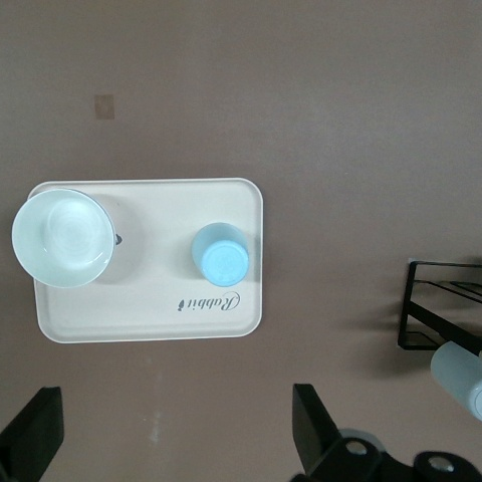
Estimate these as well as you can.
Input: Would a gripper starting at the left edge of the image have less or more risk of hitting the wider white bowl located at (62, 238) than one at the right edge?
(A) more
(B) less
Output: A
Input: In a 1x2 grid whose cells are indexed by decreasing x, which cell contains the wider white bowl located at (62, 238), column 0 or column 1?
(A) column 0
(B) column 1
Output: B
